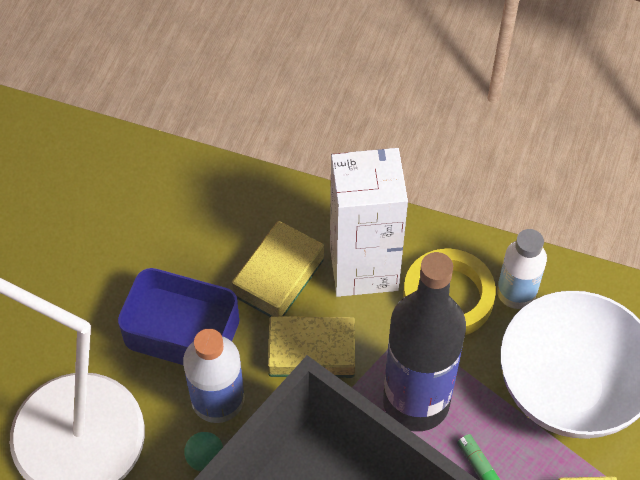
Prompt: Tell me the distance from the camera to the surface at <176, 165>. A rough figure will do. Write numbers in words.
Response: one hundred sixty-two centimetres

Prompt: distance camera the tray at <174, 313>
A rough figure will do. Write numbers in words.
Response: one hundred fifty centimetres

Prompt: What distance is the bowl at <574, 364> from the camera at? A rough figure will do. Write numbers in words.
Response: one hundred forty-seven centimetres

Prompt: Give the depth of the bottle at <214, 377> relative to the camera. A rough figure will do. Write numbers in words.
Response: one hundred thirty-five centimetres

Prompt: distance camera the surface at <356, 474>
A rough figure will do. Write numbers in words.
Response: one hundred forty centimetres

